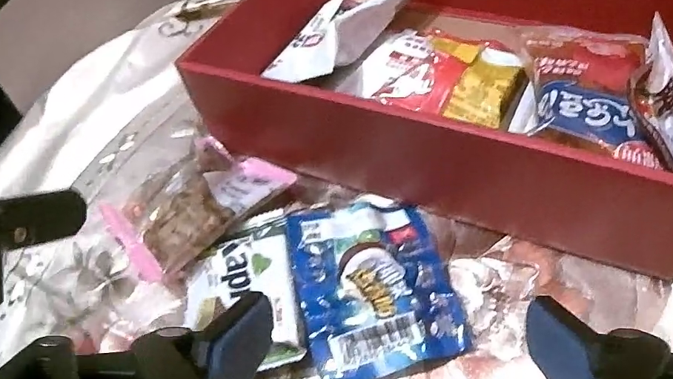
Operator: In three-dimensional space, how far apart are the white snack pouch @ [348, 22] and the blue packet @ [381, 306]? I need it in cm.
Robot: 18.6 centimetres
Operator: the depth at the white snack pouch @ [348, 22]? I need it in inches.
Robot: 13.4 inches
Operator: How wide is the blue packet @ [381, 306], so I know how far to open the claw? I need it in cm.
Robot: 7.0 centimetres
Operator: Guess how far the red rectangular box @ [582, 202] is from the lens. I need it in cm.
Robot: 22.7 centimetres
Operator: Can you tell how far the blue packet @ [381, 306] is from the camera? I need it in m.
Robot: 0.242 metres
